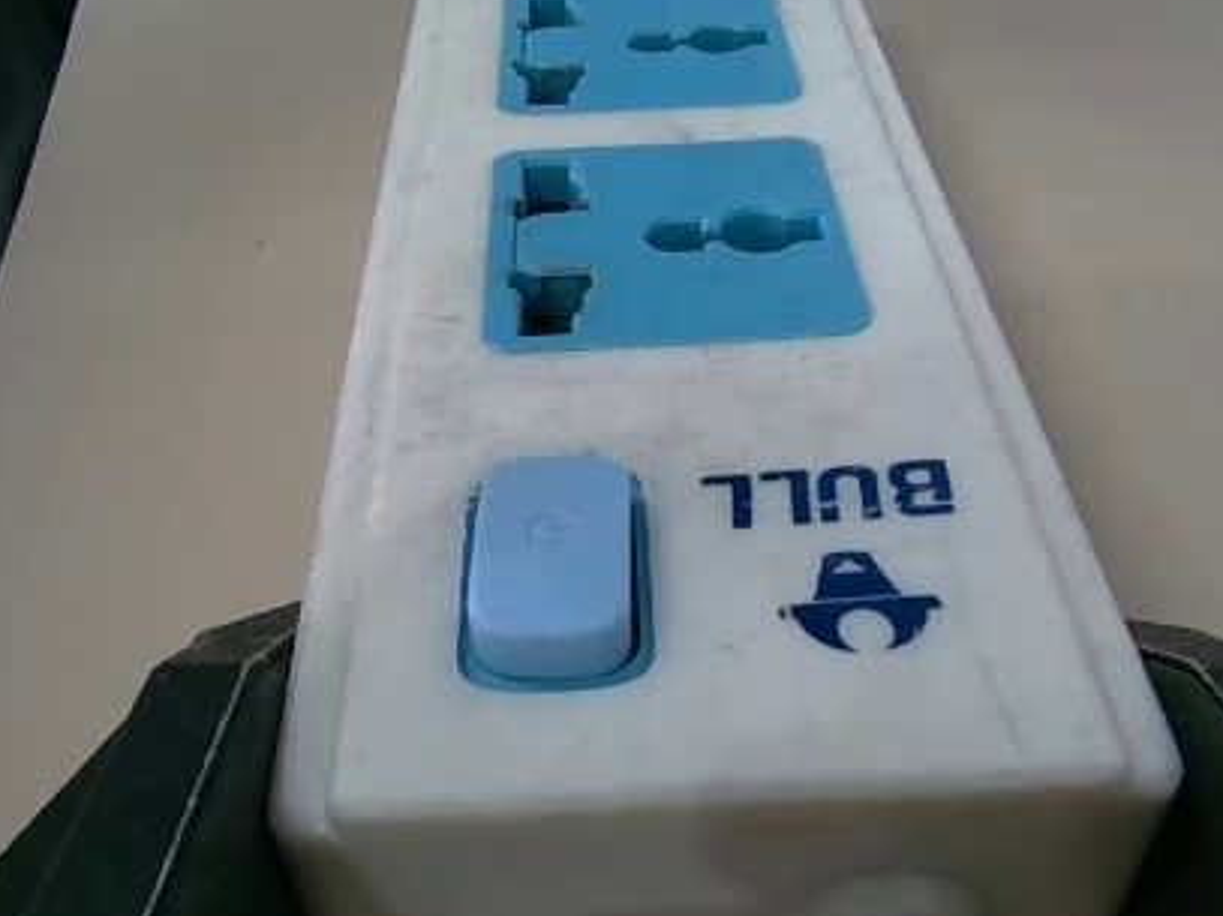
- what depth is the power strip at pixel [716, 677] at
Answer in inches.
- 2.9 in
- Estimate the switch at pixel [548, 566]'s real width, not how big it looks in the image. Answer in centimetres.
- 1.1 cm
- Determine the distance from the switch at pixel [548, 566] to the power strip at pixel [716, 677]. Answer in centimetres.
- 1.3 cm
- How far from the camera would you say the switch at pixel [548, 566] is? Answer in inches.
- 3.0 in
